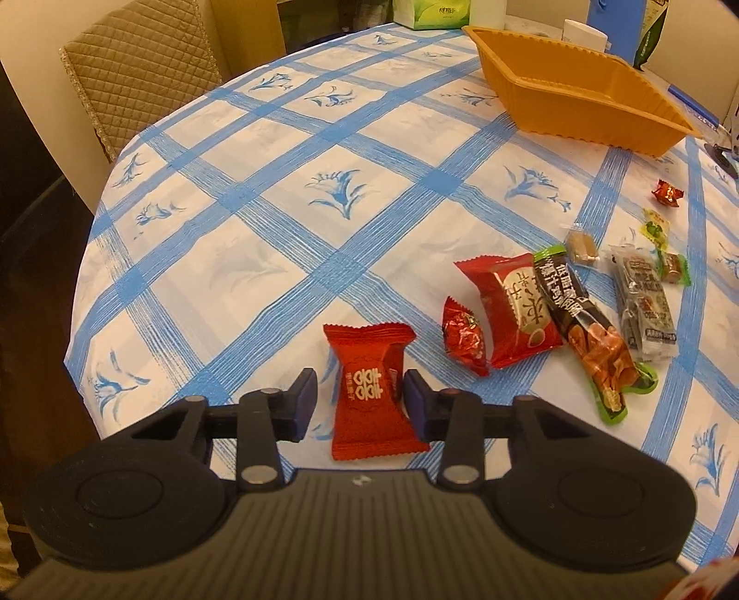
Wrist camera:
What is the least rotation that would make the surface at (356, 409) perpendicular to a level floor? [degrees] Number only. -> 58
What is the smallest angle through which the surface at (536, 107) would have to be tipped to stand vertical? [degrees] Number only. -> 18
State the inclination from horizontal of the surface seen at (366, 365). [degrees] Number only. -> 7
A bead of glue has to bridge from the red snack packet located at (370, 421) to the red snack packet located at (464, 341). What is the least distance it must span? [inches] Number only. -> 0.7
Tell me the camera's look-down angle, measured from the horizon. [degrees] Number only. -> 59
